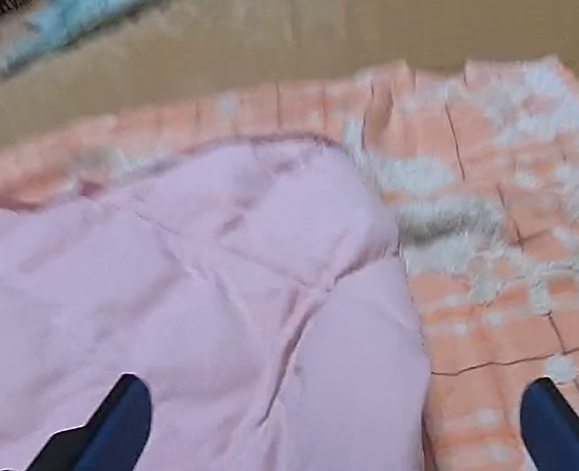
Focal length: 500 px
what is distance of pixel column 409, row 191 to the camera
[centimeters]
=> The camera is 31.4 centimeters from pixel column 409, row 191.
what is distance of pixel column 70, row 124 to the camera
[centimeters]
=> The camera is 54.9 centimeters from pixel column 70, row 124.
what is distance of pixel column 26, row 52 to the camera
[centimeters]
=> The camera is 83.6 centimeters from pixel column 26, row 52.
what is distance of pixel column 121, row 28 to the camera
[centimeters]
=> The camera is 85.9 centimeters from pixel column 121, row 28.
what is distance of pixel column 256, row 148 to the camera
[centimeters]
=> The camera is 25.6 centimeters from pixel column 256, row 148.
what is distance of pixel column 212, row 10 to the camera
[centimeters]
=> The camera is 79.6 centimeters from pixel column 212, row 10.
